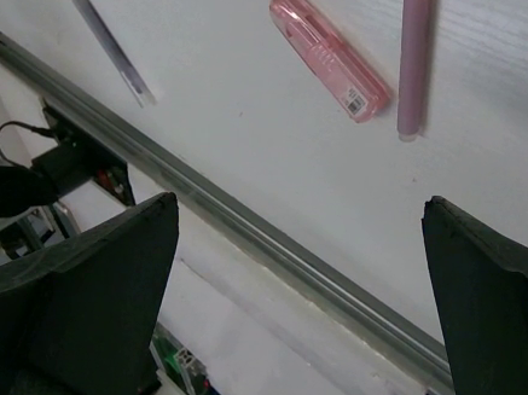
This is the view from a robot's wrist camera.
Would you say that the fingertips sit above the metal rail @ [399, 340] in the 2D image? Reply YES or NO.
YES
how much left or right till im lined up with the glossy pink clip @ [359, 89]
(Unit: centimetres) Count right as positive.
+2.7
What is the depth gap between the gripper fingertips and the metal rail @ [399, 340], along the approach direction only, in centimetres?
4.5
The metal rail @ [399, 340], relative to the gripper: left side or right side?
right
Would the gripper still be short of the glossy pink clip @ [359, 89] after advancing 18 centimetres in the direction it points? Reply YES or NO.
NO
